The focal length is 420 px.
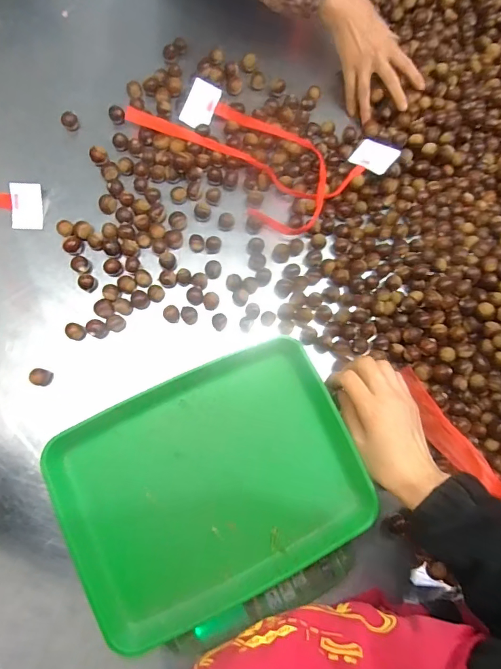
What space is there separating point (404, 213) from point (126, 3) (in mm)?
551

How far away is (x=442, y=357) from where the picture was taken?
1.767 ft

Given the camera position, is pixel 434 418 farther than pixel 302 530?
Yes

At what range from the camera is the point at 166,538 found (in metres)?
0.424

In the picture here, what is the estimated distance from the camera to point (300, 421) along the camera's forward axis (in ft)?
1.461

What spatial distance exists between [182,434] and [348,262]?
0.323 metres

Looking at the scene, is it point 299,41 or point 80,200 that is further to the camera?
point 299,41

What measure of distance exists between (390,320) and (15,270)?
51.1 centimetres

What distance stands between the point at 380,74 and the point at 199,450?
563mm

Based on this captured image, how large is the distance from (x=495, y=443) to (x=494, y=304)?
0.181 meters

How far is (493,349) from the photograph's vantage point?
53.8 cm

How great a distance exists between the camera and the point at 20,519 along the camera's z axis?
500 millimetres

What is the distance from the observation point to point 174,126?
59.8cm

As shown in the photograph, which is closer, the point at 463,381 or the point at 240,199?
the point at 463,381

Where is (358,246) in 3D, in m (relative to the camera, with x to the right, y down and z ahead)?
(0.151, -0.123, 0.587)

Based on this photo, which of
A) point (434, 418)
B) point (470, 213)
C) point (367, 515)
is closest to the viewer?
point (367, 515)

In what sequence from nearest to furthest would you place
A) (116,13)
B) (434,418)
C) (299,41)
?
(434,418) → (116,13) → (299,41)

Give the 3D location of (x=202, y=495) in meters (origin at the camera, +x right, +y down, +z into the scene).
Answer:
(-0.050, 0.167, 0.434)

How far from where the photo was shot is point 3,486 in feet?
1.663

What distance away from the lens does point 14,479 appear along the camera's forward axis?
1.667 ft

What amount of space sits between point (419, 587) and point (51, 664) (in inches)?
17.07

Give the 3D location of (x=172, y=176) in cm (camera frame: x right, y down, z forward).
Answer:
(-11.0, -22.4, 59.4)

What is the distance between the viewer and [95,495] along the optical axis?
420 millimetres
